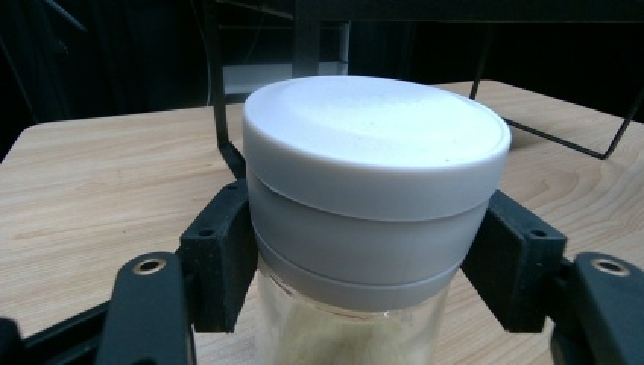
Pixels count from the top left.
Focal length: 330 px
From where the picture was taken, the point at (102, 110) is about 162.7 centimeters away.
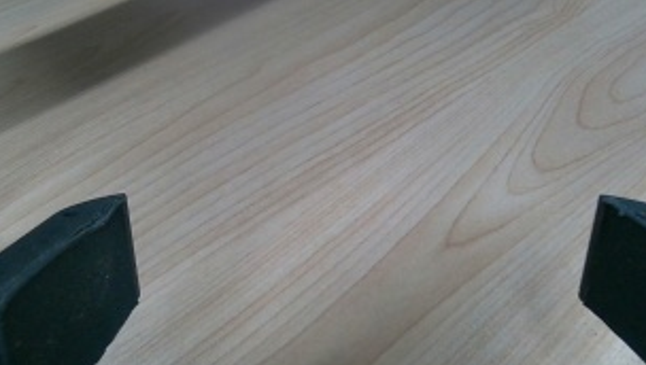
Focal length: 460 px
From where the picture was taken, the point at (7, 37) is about 40.2 centimeters away.
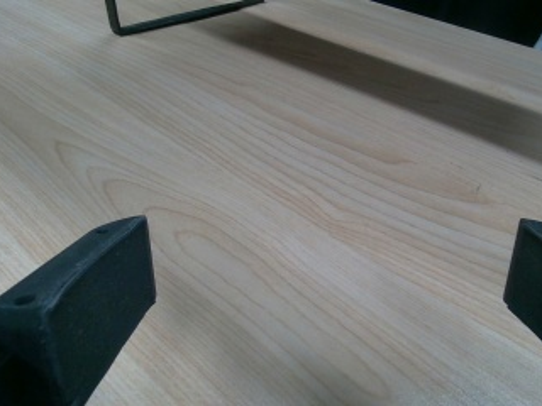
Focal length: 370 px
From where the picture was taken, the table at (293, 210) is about 25.9 centimeters away.
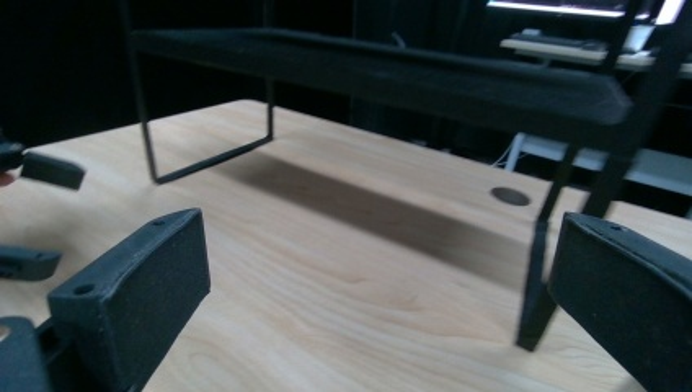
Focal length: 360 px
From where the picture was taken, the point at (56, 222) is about 35.9 centimeters away.
